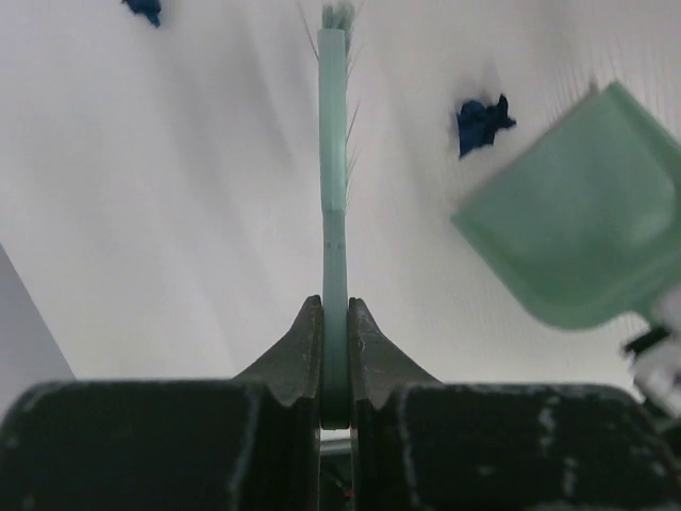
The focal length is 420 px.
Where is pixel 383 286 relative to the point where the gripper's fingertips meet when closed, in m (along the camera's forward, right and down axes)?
(0.223, 0.037, 0.007)

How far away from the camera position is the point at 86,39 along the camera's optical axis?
350mm

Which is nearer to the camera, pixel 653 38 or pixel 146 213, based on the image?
pixel 653 38

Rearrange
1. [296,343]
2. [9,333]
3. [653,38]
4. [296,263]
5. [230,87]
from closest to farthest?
[296,343] → [653,38] → [230,87] → [296,263] → [9,333]

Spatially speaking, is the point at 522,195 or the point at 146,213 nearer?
the point at 522,195

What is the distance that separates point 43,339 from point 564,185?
56.4cm

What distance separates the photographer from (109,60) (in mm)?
352

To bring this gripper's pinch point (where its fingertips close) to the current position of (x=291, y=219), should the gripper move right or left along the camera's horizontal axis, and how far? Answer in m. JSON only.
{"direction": "left", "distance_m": 0.045}

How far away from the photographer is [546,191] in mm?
319

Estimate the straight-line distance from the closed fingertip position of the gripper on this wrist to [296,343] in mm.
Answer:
46

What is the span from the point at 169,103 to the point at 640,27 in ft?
1.171

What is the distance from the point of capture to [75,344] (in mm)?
471

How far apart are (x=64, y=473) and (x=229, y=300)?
1.282ft

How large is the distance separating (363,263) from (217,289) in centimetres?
14.9

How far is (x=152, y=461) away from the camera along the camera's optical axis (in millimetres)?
31

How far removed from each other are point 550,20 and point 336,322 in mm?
280

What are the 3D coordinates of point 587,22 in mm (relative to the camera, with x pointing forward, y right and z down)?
(279, 165, -160)

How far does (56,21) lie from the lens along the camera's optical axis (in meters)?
0.350

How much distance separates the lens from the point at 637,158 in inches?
11.80

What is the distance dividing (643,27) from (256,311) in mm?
375

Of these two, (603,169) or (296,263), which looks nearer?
(603,169)

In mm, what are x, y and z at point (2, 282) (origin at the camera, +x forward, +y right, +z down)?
(462, -383, 27)

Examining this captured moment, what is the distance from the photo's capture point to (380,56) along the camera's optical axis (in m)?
0.311

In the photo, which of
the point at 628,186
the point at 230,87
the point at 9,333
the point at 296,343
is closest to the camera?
the point at 296,343

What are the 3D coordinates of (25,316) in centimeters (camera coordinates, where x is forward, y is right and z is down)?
(47.2, -36.6, 6.6)

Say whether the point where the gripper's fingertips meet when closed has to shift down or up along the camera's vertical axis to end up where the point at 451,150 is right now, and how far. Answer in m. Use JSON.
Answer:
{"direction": "up", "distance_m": 0.102}

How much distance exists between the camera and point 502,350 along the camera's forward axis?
0.370 metres
